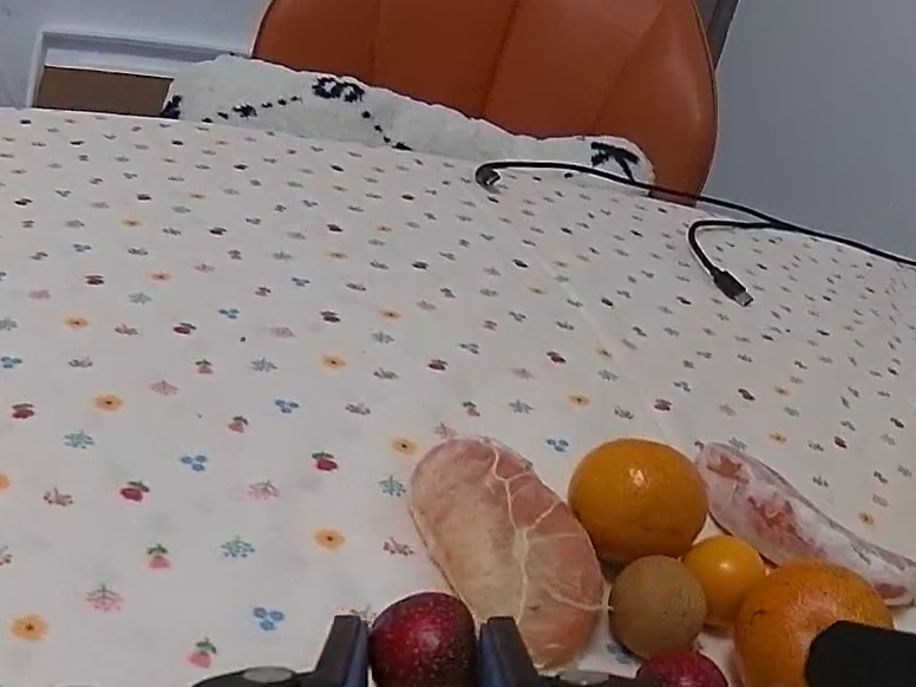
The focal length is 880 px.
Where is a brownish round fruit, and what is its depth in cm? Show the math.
Location: (658, 602)
Edge pixels: (610, 607), (705, 607)
Apparent size = 705 − 610 = 95 px
True size ≈ 2.4 cm
Distance = focal length × true size ÷ apparent size = 880 × 2.4 ÷ 95 = 22.2 cm
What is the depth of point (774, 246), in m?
0.57
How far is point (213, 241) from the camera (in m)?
0.35
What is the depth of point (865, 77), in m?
1.28
